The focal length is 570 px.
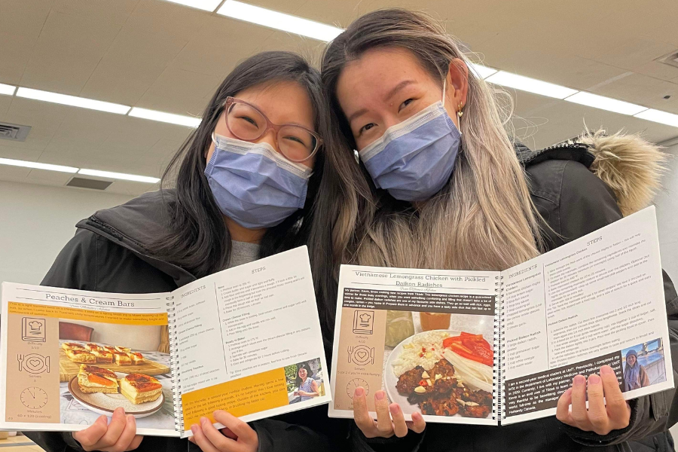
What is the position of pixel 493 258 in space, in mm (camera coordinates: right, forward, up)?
(335, 1246, -70)

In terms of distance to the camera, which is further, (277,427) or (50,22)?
(50,22)

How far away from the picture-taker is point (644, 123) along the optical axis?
760 cm

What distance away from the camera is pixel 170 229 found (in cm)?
144

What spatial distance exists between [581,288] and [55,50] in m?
5.87

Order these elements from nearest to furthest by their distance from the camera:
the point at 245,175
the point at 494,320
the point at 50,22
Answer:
1. the point at 494,320
2. the point at 245,175
3. the point at 50,22

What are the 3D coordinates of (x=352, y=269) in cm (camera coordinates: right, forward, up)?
(3, 119, -9)

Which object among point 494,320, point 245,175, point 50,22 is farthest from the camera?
point 50,22

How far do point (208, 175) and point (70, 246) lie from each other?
382 millimetres

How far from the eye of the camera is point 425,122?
1474mm

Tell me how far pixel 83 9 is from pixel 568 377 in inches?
200

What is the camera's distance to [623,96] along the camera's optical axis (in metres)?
6.66

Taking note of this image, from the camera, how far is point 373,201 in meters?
1.58

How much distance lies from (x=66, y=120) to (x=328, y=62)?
22.4 feet

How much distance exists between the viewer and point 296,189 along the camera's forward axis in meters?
1.54

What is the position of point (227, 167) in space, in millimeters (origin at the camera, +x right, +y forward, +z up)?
(-291, 1501, 153)

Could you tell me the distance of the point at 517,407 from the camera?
3.42 feet

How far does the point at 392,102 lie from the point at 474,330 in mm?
648

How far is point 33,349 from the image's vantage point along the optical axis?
111 cm

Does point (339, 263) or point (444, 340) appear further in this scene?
point (339, 263)

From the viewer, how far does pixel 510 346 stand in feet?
3.58

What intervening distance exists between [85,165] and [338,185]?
905 cm

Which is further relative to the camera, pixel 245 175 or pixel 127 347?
pixel 245 175
